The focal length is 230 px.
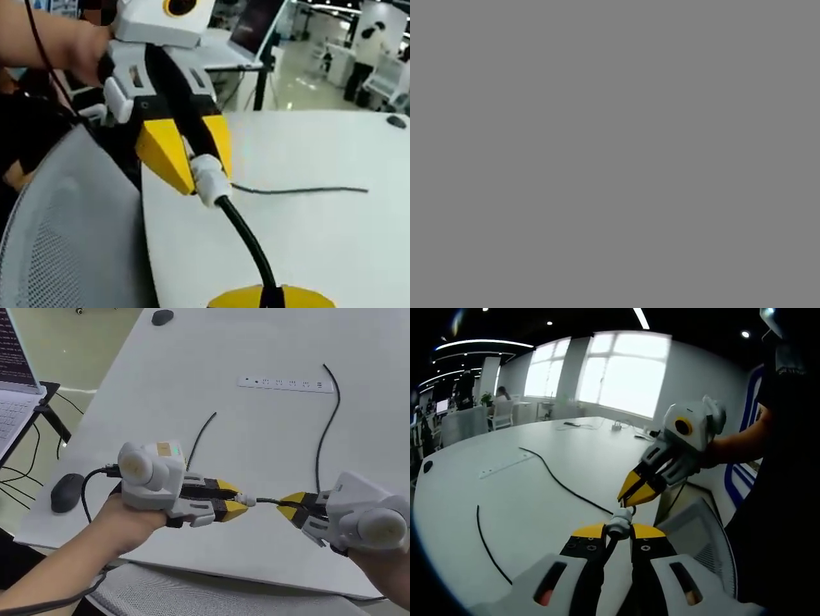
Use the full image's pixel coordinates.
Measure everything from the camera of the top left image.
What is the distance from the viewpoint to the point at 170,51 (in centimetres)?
17.7

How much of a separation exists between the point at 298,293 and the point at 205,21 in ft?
0.636

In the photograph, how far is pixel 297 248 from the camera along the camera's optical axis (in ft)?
0.972

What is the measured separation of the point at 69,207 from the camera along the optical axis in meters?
0.240

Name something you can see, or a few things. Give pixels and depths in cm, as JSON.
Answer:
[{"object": "table", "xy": [362, 253], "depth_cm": 27.4}]

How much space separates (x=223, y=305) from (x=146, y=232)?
0.278 metres

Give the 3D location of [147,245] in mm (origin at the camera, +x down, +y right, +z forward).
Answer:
(129, -90, 312)

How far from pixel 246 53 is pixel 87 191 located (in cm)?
57.3

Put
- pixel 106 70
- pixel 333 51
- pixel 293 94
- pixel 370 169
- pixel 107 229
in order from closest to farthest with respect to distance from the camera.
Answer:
pixel 106 70
pixel 107 229
pixel 370 169
pixel 293 94
pixel 333 51

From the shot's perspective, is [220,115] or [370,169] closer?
[220,115]

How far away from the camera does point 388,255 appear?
261 mm

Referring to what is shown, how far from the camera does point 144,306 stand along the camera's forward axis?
0.242 metres

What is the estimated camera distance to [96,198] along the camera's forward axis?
29.3 centimetres

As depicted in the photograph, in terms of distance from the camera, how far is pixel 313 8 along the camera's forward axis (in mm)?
4397

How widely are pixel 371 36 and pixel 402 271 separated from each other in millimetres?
3371

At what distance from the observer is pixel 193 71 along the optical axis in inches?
7.00

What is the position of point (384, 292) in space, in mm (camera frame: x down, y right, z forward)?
(201, 246, 210)

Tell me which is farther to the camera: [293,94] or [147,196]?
[293,94]
